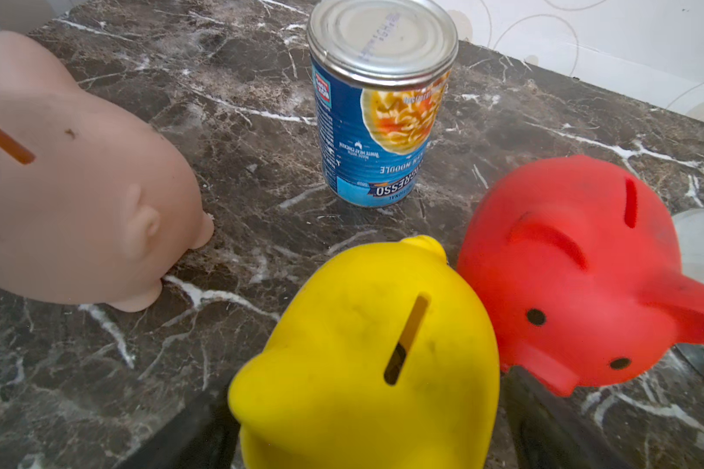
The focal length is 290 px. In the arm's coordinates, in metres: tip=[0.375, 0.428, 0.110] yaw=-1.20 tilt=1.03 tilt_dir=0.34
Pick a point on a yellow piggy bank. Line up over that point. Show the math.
Yellow piggy bank: pixel (366, 348)
Spot straight below the gripper: (376, 385)
Gap right in the image ≈ -0.004 m
Gap up in the image ≈ 0.010 m
Image right, in the arm's axes = (cos(yaw), sin(yaw)) = (cos(-1.20), sin(-1.20)) = (0.362, -0.932)
Image up, in the arm's axes = (-sin(yaw), cos(yaw)) = (0.932, 0.362)
Move = gap right × image right + gap up × image up = -0.004 × (0.362, -0.932) + 0.010 × (0.932, 0.362) = (0.008, 0.007) m
New position = tip + move = (0.375, 0.428) + (0.008, 0.007) = (0.383, 0.435) m
Distance to move = √(0.008² + 0.007²) = 0.011 m
Already lined up (within 0.02 m)? 0.011 < 0.02, so yes
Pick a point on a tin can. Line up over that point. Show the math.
Tin can: pixel (379, 97)
Spot straight below the gripper: (376, 385)
Gap right in the image ≈ -0.001 m
Gap up in the image ≈ 0.123 m
Image right, in the arm's axes = (cos(yaw), sin(yaw)) = (cos(-1.20), sin(-1.20)) = (0.362, -0.932)
Image up, in the arm's axes = (-sin(yaw), cos(yaw)) = (0.932, 0.362)
Move = gap right × image right + gap up × image up = -0.001 × (0.362, -0.932) + 0.123 × (0.932, 0.362) = (0.114, 0.045) m
New position = tip + move = (0.375, 0.428) + (0.114, 0.045) = (0.489, 0.473) m
Distance to move = √(0.114² + 0.045²) = 0.123 m
Already lined up (within 0.02 m)? 0.123 ≥ 0.02, so no
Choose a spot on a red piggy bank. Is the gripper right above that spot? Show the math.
Red piggy bank: pixel (580, 276)
Spot straight below the gripper: (376, 385)
Gap right in the image ≈ 0.081 m
Gap up in the image ≈ 0.037 m
Image right, in the arm's axes = (cos(yaw), sin(yaw)) = (cos(-1.20), sin(-1.20)) = (0.362, -0.932)
Image up, in the arm's axes = (-sin(yaw), cos(yaw)) = (0.932, 0.362)
Move = gap right × image right + gap up × image up = 0.081 × (0.362, -0.932) + 0.037 × (0.932, 0.362) = (0.064, -0.062) m
New position = tip + move = (0.375, 0.428) + (0.064, -0.062) = (0.439, 0.366) m
Distance to move = √(0.064² + (-0.062)²) = 0.089 m
Lined up (within 0.02 m)? 0.089 ≥ 0.02, so no
